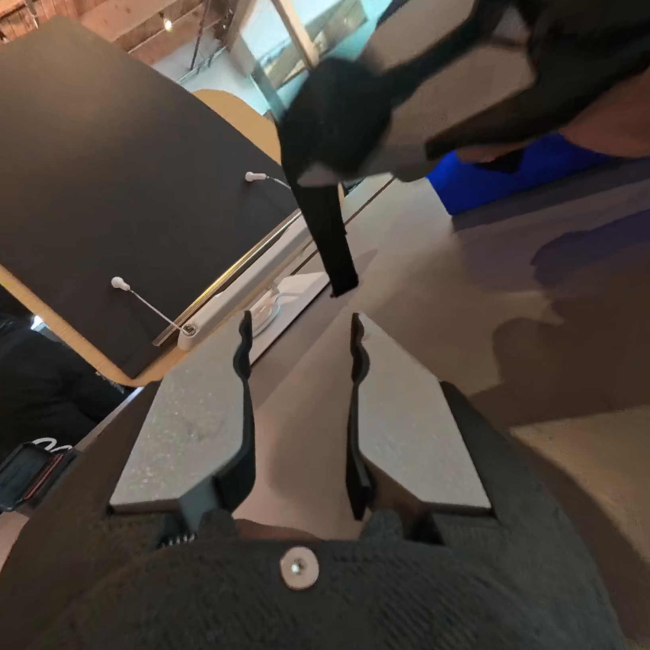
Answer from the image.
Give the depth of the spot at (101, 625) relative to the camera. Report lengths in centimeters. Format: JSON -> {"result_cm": 3.9}
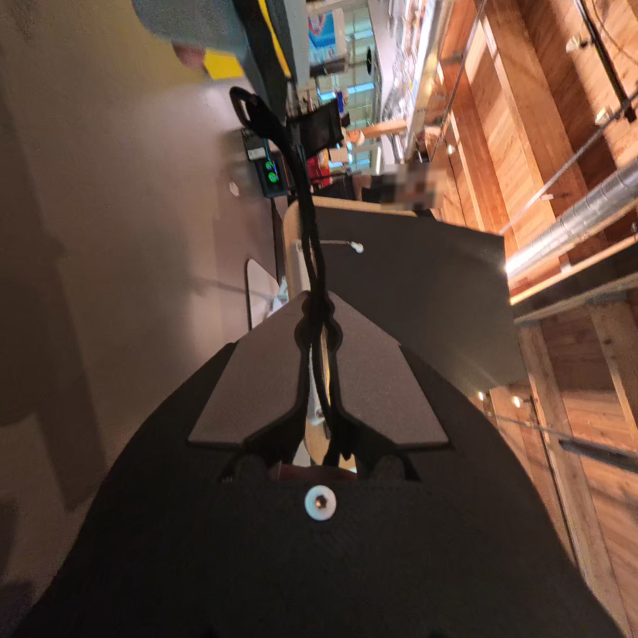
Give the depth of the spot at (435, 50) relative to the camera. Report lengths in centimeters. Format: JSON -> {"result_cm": 422.7}
